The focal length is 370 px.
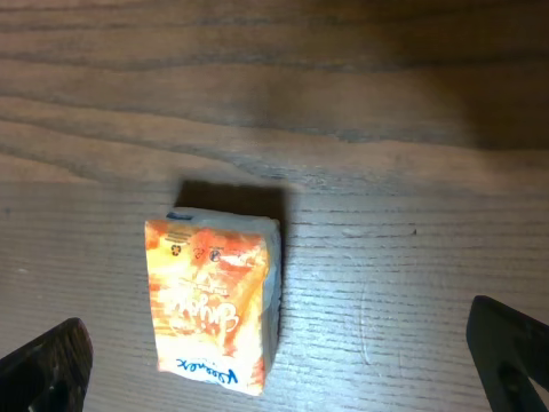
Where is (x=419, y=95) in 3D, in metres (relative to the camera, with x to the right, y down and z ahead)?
(0.053, -0.041, 0.137)

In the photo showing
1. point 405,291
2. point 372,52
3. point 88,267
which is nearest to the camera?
point 372,52

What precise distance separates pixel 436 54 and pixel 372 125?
0.106ft

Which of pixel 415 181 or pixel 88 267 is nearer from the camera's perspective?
pixel 415 181

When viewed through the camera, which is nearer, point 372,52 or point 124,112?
point 372,52

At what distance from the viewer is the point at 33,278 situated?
20.5 centimetres

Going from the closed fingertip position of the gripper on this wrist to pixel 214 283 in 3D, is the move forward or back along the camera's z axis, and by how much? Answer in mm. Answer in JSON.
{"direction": "forward", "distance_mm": 48}

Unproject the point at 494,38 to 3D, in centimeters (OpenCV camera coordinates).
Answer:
(7.5, -5.7, 12.7)

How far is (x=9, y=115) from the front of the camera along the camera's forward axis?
0.179 meters

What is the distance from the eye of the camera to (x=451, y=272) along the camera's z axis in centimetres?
15.2

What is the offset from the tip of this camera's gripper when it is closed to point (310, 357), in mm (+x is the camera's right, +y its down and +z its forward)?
(19, 38, 83)

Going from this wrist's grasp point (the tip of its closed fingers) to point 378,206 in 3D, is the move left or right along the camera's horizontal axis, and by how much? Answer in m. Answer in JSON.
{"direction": "right", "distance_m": 0.044}

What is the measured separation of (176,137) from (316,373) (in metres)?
0.129

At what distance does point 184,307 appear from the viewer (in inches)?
5.92

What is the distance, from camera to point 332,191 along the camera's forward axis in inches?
6.05

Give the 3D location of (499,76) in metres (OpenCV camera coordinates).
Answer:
(0.078, -0.045, 0.129)

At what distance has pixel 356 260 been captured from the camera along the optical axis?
0.160 meters

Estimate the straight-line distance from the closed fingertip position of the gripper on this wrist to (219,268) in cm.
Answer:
5.1

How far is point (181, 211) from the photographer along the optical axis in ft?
0.533

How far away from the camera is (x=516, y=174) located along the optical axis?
13.7 cm

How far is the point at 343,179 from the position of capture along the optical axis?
151mm

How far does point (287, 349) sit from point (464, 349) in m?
0.078

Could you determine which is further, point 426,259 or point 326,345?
point 326,345

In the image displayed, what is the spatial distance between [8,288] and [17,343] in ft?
0.126

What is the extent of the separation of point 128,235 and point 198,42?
0.097m

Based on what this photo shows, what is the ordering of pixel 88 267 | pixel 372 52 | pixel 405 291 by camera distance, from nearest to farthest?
pixel 372 52 < pixel 405 291 < pixel 88 267

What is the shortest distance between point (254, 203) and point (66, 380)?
0.097 meters
